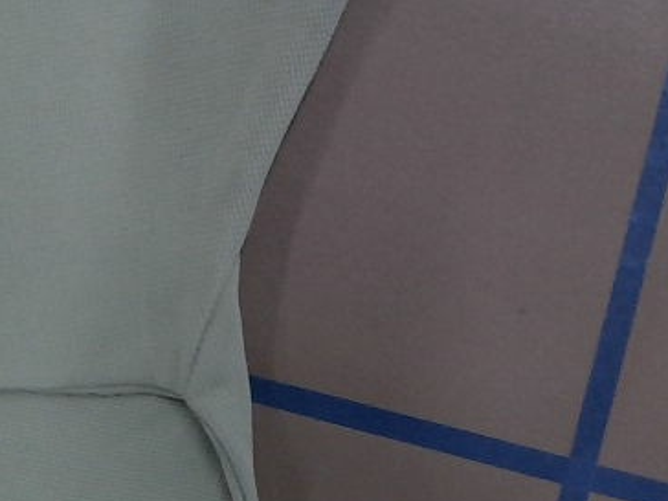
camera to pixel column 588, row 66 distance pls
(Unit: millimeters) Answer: About 306 mm
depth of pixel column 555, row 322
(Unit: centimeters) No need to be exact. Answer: About 31 cm
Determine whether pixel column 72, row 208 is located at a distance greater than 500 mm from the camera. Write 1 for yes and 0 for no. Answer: 0
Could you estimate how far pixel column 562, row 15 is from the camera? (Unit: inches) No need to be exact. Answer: About 12 in
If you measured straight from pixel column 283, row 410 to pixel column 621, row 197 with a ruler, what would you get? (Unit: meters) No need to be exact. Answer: About 0.15 m
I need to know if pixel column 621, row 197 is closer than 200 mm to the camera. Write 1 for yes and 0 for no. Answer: 0
